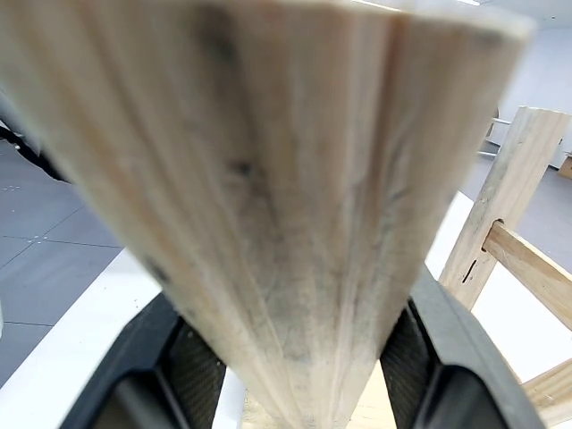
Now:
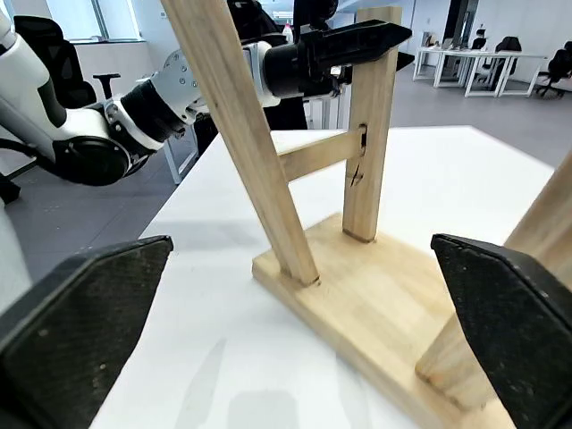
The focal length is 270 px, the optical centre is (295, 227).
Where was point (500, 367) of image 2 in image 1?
on the gripper
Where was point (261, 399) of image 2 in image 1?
out of view
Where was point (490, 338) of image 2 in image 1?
on the gripper
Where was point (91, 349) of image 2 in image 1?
on the gripper
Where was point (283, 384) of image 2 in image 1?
out of view
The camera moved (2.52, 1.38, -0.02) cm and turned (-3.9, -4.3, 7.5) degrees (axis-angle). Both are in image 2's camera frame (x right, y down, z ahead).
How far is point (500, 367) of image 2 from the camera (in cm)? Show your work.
Same point in image 1: it moves with the camera, so can't triangulate
Estimated depth ≈ 6.6 cm
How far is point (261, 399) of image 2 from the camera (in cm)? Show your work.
Same point in image 1: out of view, so can't triangulate
Estimated depth ≈ 19.7 cm
